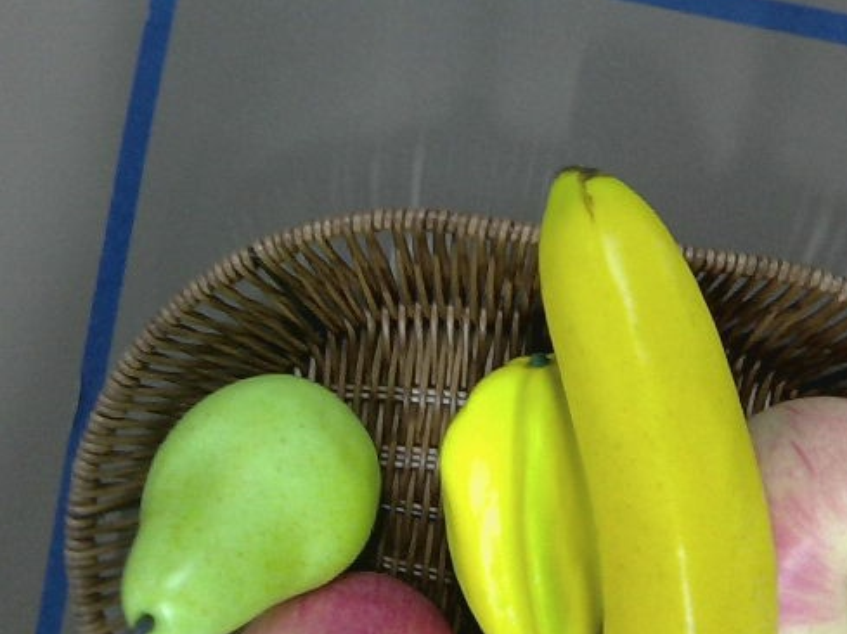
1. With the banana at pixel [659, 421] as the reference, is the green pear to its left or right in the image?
left
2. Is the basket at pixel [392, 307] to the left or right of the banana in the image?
left
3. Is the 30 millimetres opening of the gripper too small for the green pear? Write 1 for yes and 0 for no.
1
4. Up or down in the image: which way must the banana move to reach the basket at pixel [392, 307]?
up
